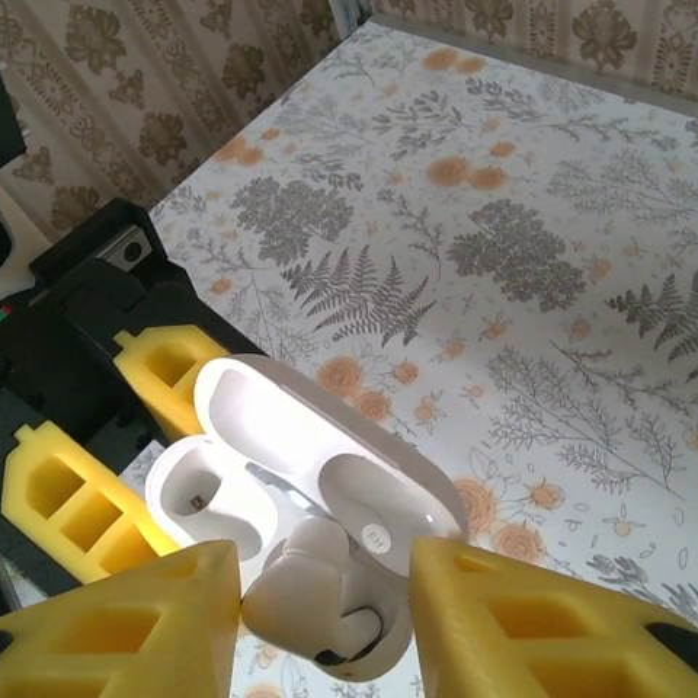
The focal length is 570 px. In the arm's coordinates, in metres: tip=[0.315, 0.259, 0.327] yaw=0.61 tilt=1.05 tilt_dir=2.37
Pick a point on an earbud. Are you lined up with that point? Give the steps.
Earbud: at (293, 610)
Spot straight below the gripper: (329, 567)
Offset right in the image ~ -0.007 m
Offset up in the image ~ -0.006 m
Image right, in the arm's axes = (cos(yaw), sin(yaw)) = (cos(0.61), sin(0.61)) = (0.820, 0.573)
Image up, in the arm's axes = (-sin(yaw), cos(yaw)) = (-0.573, 0.820)
Move = offset right * image right + offset up * image up = -0.007 * (0.820, 0.573) + (-0.006) * (-0.573, 0.820) = (-0.002, -0.009) m
Target = tip + move = (0.315, 0.259) + (-0.002, -0.009) = (0.313, 0.250) m
Distance to move = sqrt((-0.002)**2 + (-0.009)**2) = 0.009 m
Lined up (within 0.02 m)? 0.009 < 0.02, so yes
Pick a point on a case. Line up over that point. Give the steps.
Case: at (266, 418)
Spot straight below the gripper: (329, 567)
Offset right in the image ~ -0.011 m
Offset up in the image ~ 0.028 m
Image right, in the arm's axes = (cos(yaw), sin(yaw)) = (cos(0.61), sin(0.61)) = (0.820, 0.573)
Image up, in the arm's axes = (-sin(yaw), cos(yaw)) = (-0.573, 0.820)
Move = offset right * image right + offset up * image up = -0.011 * (0.820, 0.573) + 0.028 * (-0.573, 0.820) = (-0.025, 0.017) m
Target = tip + move = (0.315, 0.259) + (-0.025, 0.017) = (0.290, 0.276) m
Distance to move = sqrt((-0.025)**2 + 0.017**2) = 0.030 m
Already lined up (within 0.02 m)? 0.030 >= 0.02, so no
